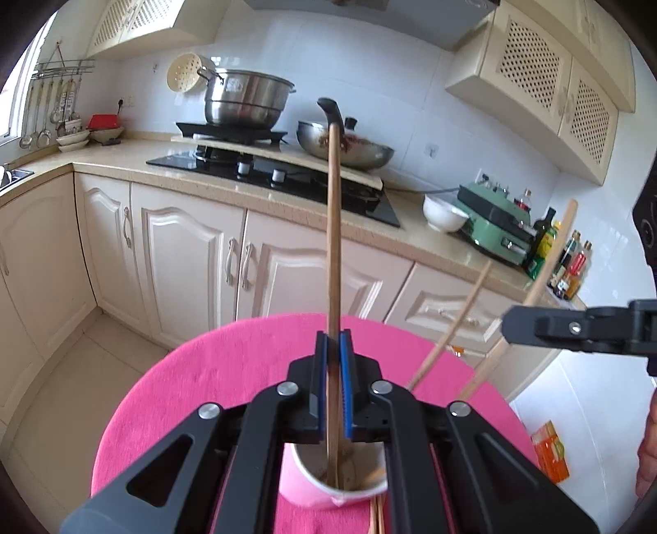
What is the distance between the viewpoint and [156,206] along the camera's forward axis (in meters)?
0.552

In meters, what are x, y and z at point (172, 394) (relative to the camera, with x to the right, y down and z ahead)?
(-0.168, 0.126, 0.206)

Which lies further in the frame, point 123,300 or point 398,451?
point 123,300

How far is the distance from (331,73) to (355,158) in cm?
53.0

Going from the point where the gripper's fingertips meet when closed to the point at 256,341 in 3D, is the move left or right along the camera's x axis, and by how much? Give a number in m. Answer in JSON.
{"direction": "left", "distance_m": 0.096}

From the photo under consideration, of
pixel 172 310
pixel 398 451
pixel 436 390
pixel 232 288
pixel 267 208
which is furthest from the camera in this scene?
pixel 172 310

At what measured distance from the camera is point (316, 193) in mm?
634

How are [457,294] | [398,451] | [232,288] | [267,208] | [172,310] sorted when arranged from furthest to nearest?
[172,310]
[232,288]
[457,294]
[267,208]
[398,451]

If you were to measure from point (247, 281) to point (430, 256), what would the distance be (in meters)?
0.458

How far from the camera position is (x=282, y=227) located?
553mm

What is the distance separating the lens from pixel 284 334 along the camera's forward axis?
0.336 meters

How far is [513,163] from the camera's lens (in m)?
0.859

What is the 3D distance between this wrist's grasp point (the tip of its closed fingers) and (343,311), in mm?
533

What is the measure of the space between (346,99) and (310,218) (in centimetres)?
67.5

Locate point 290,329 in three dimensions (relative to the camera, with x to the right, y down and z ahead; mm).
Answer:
(-57, 76, 347)

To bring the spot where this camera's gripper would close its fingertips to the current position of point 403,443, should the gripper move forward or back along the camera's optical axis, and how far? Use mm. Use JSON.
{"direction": "back", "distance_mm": 78}

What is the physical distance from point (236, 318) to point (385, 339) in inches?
19.80

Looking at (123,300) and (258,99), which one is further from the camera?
(123,300)

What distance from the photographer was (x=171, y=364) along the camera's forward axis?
23.6cm

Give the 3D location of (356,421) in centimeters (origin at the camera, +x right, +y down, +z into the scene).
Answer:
(0.8, 4.4, 6.7)

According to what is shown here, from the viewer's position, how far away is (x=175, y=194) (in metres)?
0.532

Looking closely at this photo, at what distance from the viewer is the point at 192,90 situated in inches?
32.94

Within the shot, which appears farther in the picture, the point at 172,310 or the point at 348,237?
the point at 172,310

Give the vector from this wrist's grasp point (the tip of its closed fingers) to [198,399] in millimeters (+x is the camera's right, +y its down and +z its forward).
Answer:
(-139, 95, 85)

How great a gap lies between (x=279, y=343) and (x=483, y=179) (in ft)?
3.575

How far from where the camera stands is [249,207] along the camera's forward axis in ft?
1.739

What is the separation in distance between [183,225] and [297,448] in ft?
2.072
